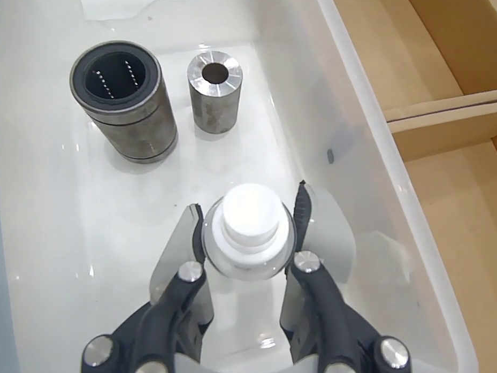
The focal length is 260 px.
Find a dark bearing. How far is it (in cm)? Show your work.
Pixel: (123, 102)
Opposite edges: (96, 125), (163, 76)
Apparent span = √((163 − 96)² + (125 − 76)²) = 83 px
Physical span ≈ 4.9 cm
Depth = focal length × physical span / apparent span = 260 × 4.9 / 83 = 15.3 cm
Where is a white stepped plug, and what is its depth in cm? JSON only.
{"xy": [249, 231], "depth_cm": 9.0}
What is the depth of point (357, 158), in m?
0.143
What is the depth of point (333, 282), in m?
0.083
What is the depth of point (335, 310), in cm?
7.4
